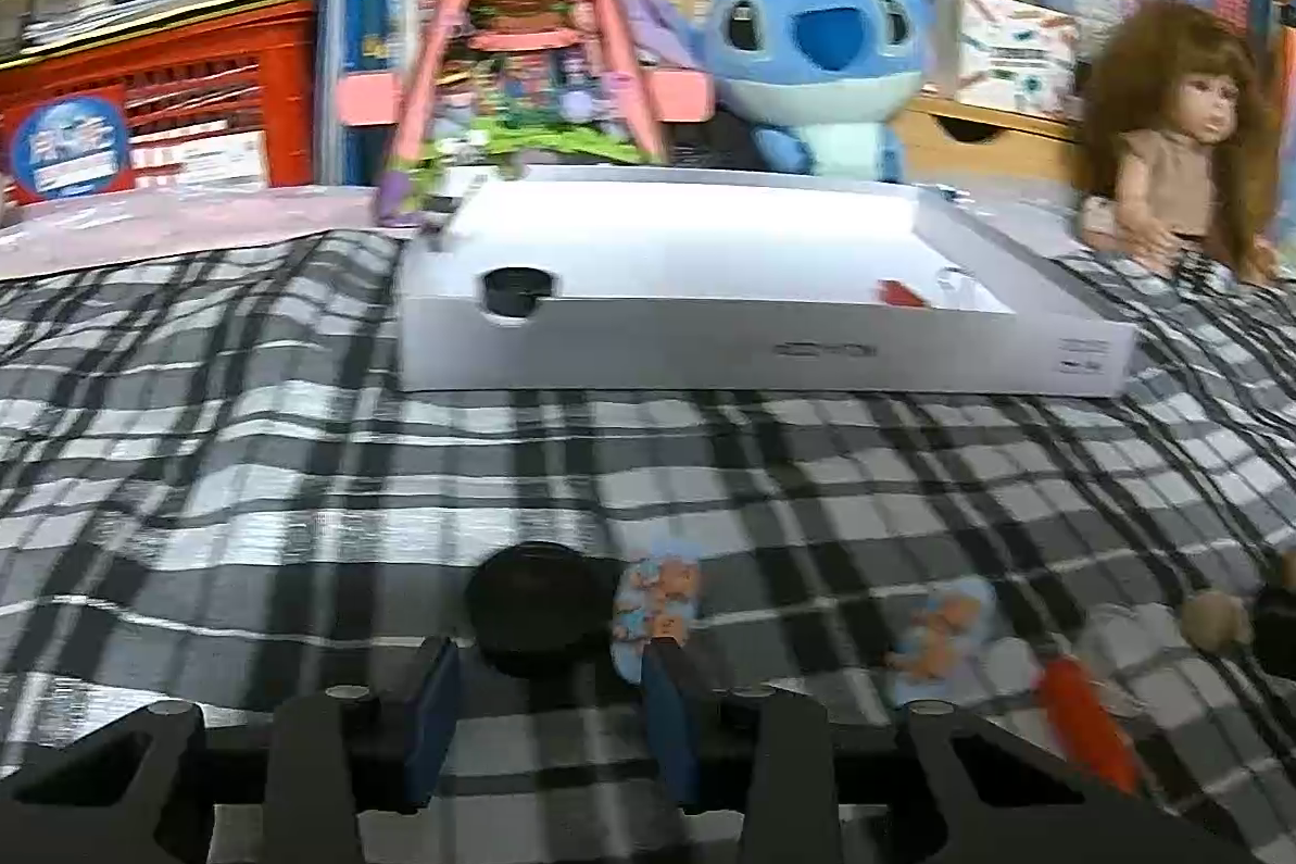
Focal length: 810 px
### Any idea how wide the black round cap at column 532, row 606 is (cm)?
Around 3.3 centimeters across.

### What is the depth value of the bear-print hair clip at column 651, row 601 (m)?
Depth: 0.184 meters.

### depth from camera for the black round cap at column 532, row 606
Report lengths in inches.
It's 7.0 inches away.

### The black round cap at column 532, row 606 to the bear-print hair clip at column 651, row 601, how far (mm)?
I get 28 millimeters.

